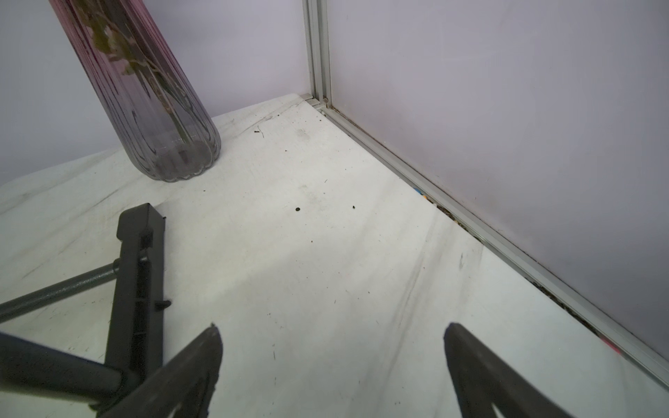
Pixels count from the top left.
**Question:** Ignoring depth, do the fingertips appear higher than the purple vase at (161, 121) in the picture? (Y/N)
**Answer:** N

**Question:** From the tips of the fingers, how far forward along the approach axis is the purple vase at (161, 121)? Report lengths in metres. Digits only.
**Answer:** 0.20

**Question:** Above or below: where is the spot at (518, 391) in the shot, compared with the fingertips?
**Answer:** below

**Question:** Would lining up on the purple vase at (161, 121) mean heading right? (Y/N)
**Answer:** N

